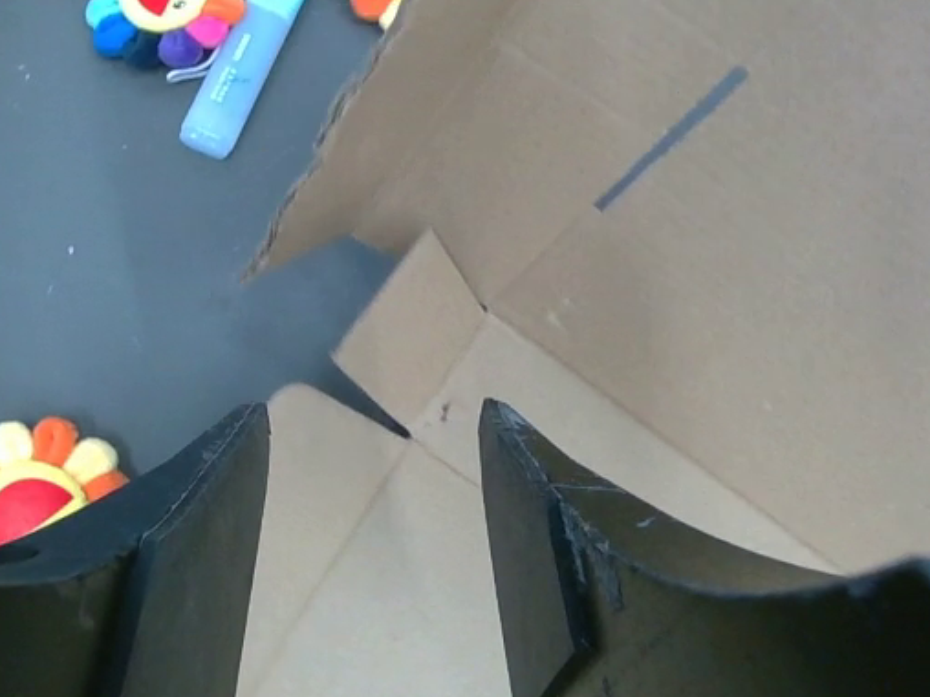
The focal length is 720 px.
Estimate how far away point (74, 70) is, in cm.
31.5
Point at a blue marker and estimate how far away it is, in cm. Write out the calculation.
Pixel: (251, 42)
Endpoints: (232, 33), (278, 56)
Size in pixels = √((278 − 232)² + (56 − 33)²) = 51 px
True size ≈ 2.2 cm
Depth = focal length × true size ÷ size in pixels = 720 × 2.2 ÷ 51 = 31.1 cm
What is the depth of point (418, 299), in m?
0.255
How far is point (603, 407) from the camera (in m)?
0.297
